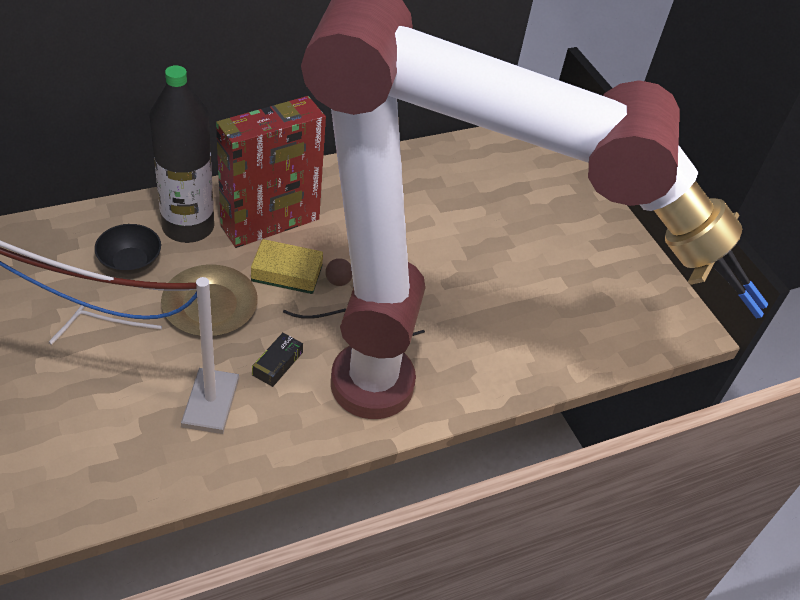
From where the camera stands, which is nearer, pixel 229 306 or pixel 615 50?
pixel 229 306

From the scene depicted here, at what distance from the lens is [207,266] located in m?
1.537

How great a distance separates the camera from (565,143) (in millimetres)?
1031

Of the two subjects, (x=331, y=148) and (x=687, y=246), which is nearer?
(x=687, y=246)

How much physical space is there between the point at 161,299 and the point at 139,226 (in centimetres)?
14.9

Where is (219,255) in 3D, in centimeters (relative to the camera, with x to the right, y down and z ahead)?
(-30.0, -7.4, 157.5)

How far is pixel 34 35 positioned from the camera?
61.98 inches

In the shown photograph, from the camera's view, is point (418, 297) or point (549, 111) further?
point (418, 297)

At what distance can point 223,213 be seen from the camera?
1.579 meters

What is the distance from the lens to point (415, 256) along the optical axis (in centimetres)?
162.3

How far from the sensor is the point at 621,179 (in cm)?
104.4

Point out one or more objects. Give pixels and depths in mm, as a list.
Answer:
- ball [339, 272]: 1526 mm
- bowl [128, 248]: 1558 mm

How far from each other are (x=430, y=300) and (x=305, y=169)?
0.296m

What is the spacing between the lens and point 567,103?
101.4 cm

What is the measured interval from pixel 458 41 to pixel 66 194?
2.760 ft

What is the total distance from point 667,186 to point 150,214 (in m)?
0.926

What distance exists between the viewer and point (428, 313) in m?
1.541

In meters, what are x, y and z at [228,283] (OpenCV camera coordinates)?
(-0.276, -0.027, 1.527)
